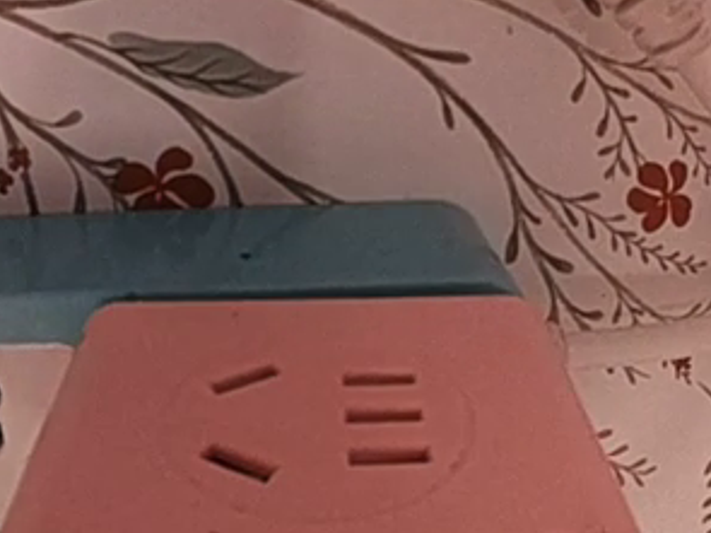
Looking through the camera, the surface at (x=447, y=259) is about 0.119 metres away.
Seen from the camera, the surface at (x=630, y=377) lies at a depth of 0.158 metres.
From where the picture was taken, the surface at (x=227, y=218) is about 0.129 metres away.
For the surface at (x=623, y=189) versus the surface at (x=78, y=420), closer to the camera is the surface at (x=78, y=420).
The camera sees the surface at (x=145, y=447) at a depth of 0.075 metres.
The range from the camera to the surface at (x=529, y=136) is 0.136 metres.
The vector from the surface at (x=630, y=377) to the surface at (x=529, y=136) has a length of 0.056 metres.
